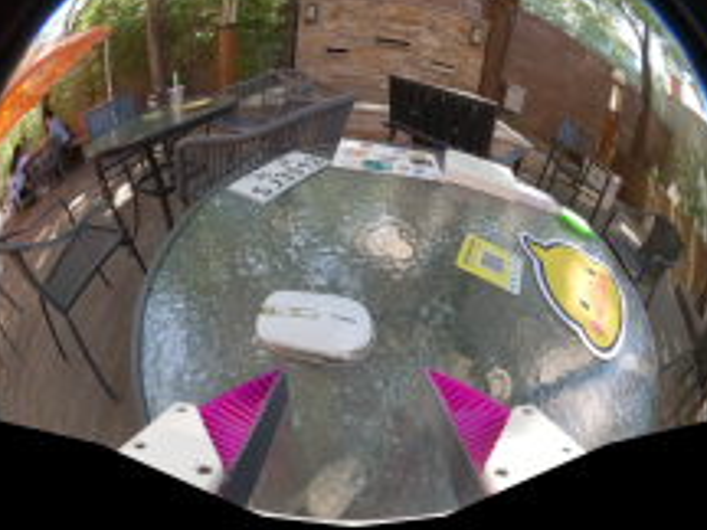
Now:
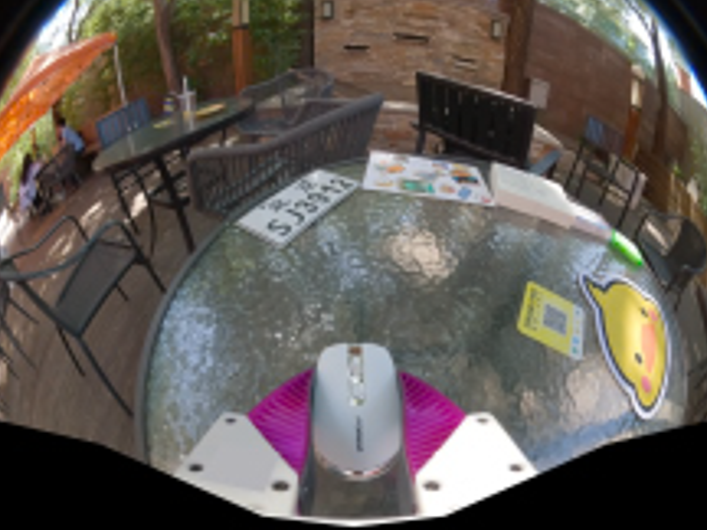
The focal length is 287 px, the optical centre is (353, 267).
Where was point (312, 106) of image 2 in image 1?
[291, 103]
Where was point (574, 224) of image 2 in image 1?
[520, 198]
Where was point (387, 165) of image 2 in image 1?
[354, 149]
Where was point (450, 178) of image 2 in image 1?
[407, 160]
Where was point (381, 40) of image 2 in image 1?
[361, 44]
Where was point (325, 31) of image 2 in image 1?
[308, 33]
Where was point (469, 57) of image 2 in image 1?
[447, 62]
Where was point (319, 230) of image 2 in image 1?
[293, 196]
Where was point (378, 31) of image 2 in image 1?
[359, 34]
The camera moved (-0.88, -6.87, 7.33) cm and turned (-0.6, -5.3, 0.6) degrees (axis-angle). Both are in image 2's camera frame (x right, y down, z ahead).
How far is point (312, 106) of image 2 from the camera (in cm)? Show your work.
Match in image 1: (291, 103)
Lens distortion: too large to triangulate
Depth ~ 101.1 cm
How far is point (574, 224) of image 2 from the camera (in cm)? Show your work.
Match in image 1: (520, 198)
Lens distortion: too large to triangulate
Depth ~ 38.1 cm
